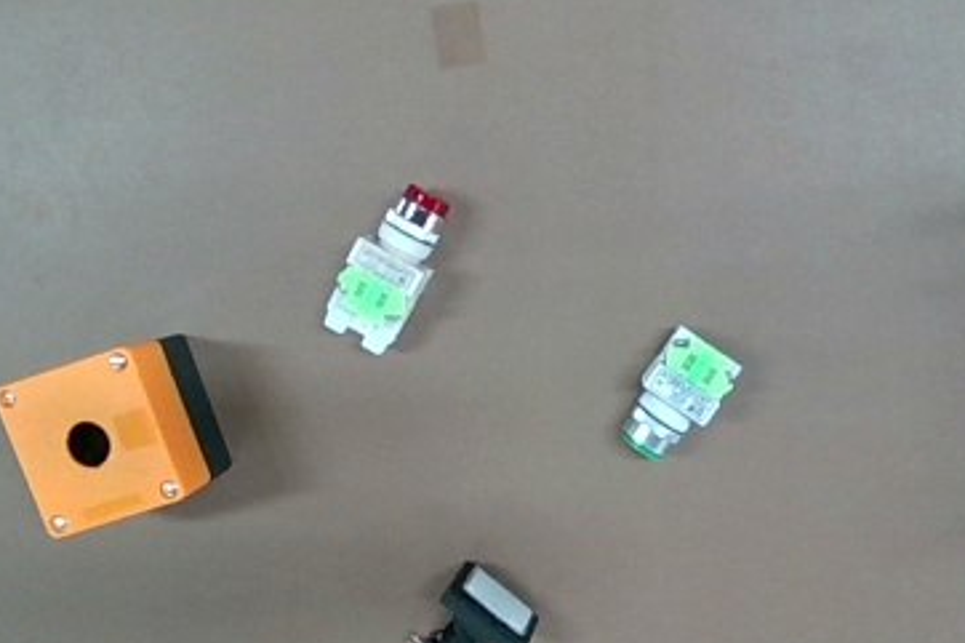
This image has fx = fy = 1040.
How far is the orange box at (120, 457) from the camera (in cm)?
48.8
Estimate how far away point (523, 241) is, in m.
0.53
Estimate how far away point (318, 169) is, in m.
0.52
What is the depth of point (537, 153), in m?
0.52
